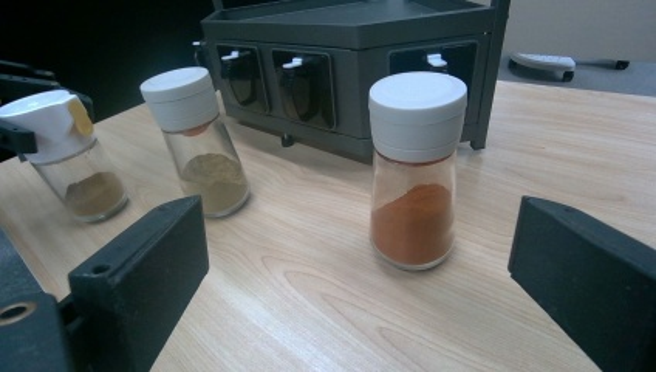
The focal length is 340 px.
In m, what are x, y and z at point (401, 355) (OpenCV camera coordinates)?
(0.048, 0.108, 0.215)

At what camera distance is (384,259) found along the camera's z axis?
10.71 inches

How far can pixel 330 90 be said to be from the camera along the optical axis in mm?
353

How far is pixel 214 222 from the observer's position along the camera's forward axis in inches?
13.61

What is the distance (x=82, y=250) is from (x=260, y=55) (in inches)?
11.08

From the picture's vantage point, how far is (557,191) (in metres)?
0.324

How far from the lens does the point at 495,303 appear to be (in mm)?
237

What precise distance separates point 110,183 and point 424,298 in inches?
13.37

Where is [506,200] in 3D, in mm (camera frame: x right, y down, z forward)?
(172, 13, 322)

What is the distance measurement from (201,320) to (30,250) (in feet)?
0.769

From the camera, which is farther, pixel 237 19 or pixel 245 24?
pixel 237 19

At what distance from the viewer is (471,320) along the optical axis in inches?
9.01

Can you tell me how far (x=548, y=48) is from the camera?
139.8 cm

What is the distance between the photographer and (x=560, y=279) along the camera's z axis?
8.1 cm

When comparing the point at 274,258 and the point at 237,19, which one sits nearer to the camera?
the point at 274,258

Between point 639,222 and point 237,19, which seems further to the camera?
point 237,19

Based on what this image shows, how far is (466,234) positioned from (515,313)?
0.079m
